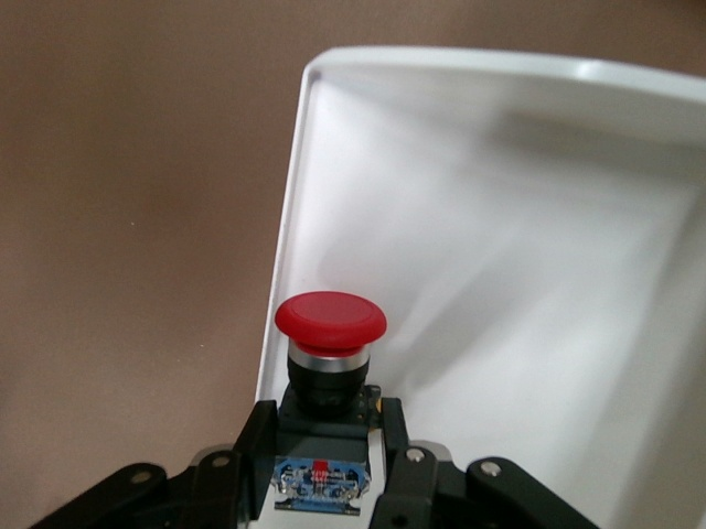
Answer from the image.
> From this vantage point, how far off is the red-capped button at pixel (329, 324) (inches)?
5.4 inches
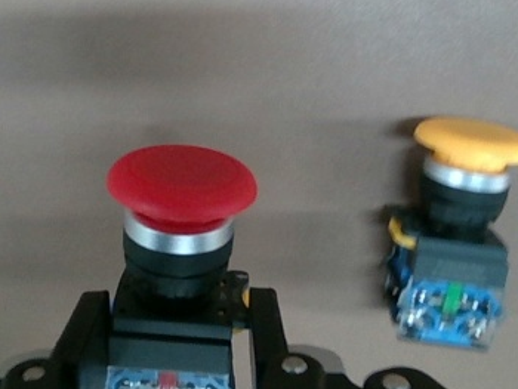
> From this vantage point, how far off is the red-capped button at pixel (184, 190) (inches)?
5.3 inches
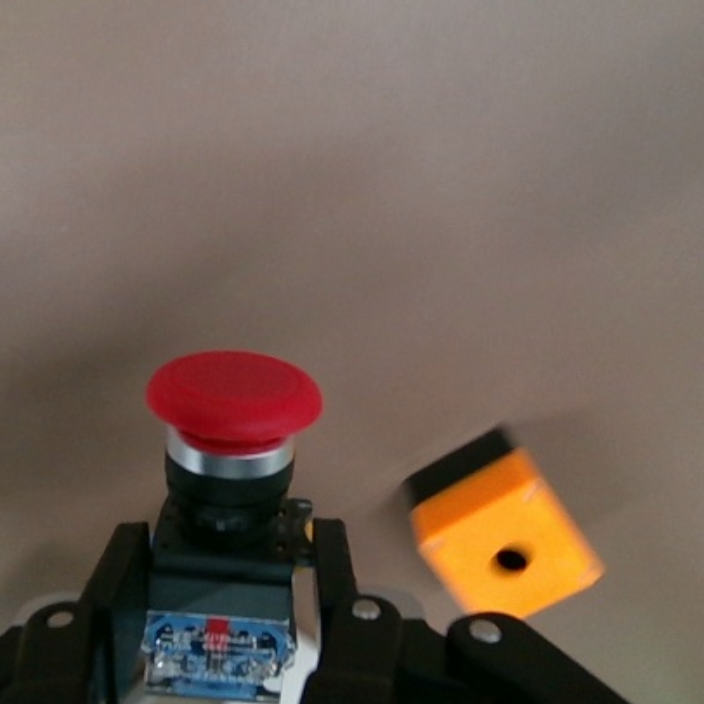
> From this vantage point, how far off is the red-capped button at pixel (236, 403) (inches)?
5.2 inches
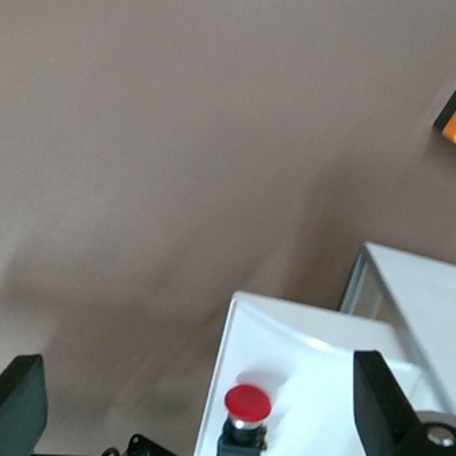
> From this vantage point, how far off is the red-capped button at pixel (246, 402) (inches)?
15.9 inches
